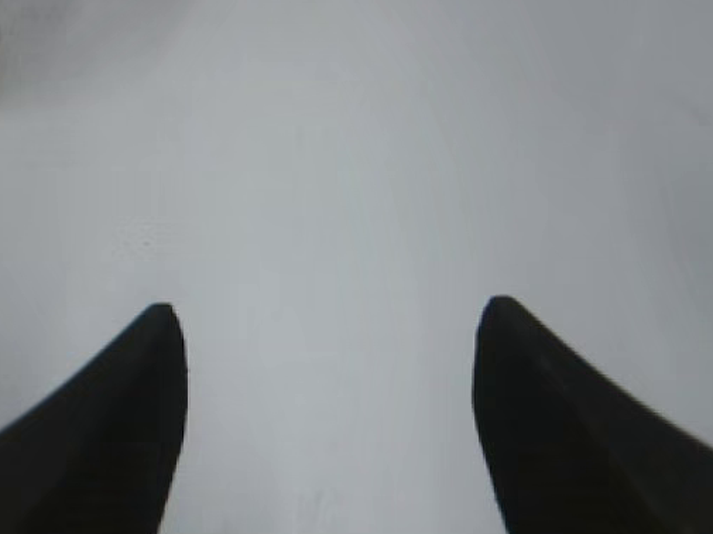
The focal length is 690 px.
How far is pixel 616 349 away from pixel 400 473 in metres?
0.13

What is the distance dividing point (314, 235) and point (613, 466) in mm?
320

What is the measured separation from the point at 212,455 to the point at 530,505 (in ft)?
0.80

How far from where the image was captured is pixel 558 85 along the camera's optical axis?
46.1 cm

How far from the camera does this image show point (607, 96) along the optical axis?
1.496 feet

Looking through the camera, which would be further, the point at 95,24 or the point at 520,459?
the point at 95,24

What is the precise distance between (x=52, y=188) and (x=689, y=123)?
1.295ft

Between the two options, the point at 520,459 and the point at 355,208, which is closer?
the point at 520,459

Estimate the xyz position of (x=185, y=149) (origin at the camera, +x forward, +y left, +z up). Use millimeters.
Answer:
(418, 105, 72)

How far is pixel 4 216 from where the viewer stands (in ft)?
1.26

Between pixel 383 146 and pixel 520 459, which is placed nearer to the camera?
pixel 520 459

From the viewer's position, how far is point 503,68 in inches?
18.45

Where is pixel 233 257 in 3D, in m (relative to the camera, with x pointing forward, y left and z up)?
(0.377, 0.067, 0.005)

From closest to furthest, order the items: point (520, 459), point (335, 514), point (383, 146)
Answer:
point (520, 459), point (335, 514), point (383, 146)

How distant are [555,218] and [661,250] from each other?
5.8 cm

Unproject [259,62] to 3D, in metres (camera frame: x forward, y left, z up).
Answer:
(0.464, 0.067, 0.139)

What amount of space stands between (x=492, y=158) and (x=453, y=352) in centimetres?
13.4

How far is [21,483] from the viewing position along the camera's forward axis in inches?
2.80

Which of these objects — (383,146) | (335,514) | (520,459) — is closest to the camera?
(520,459)

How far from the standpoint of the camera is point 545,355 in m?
0.10

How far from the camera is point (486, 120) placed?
17.36 inches

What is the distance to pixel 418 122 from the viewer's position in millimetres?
438

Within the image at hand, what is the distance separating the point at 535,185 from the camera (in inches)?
16.21
